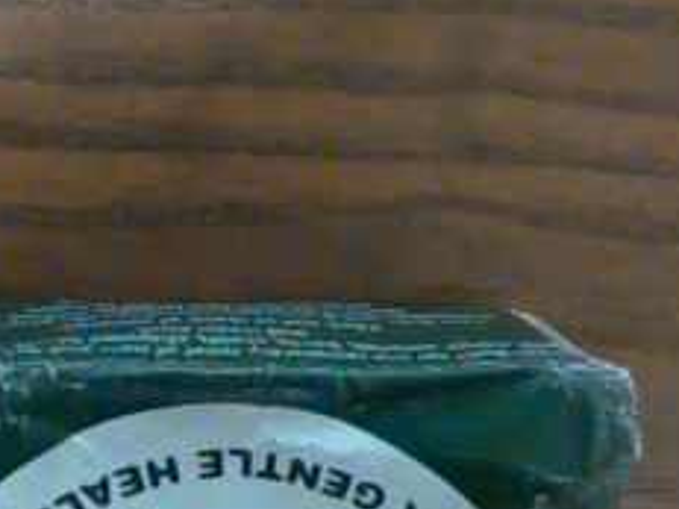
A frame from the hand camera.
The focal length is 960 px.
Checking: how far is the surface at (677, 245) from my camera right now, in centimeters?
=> 10.3 cm
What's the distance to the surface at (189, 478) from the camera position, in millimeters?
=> 70 mm
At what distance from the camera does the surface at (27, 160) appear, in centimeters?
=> 8.9 cm
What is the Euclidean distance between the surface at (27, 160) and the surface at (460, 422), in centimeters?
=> 4.7 cm
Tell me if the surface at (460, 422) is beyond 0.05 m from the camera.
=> yes
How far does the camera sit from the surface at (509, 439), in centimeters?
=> 7.6 cm
